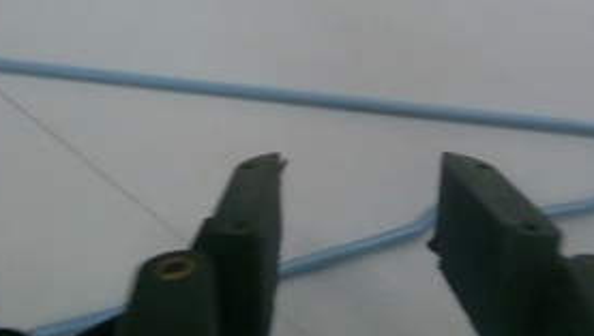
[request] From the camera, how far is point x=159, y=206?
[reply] 0.167 meters
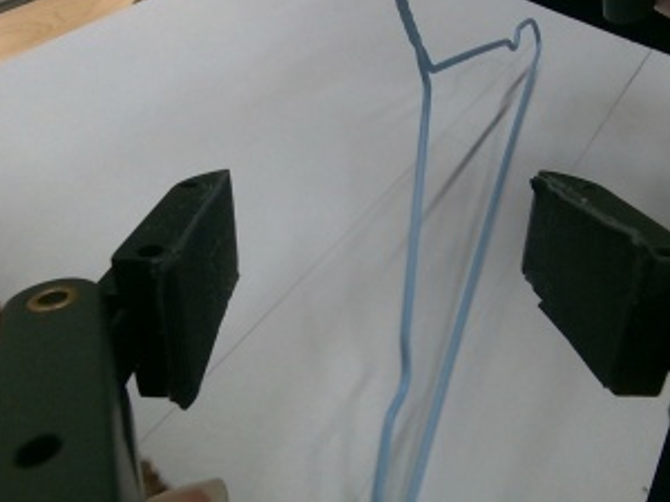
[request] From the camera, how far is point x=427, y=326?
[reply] 0.267 meters
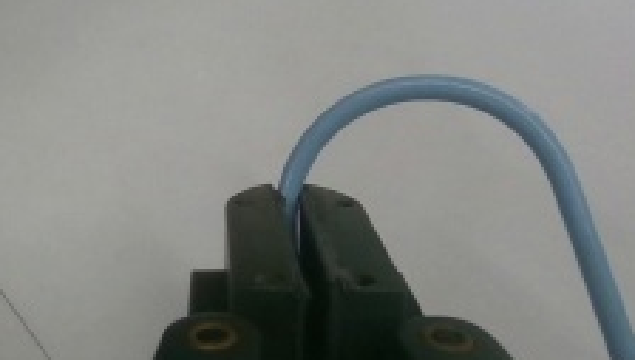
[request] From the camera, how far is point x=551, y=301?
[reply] 0.166 meters
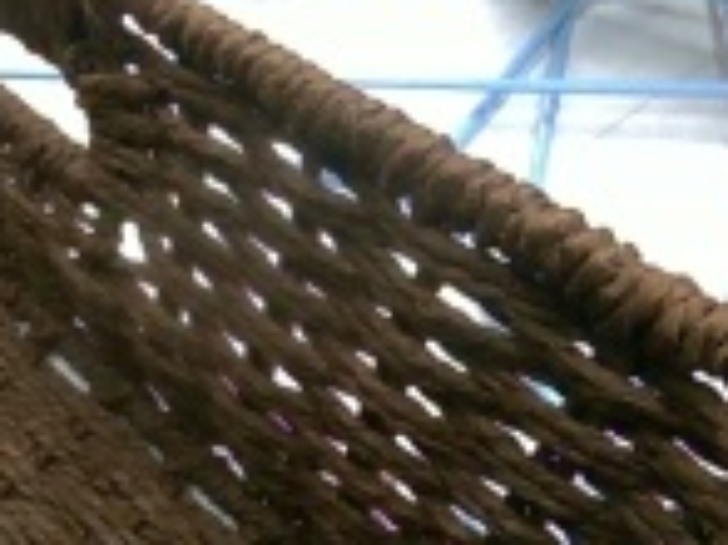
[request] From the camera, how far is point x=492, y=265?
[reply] 0.149 meters
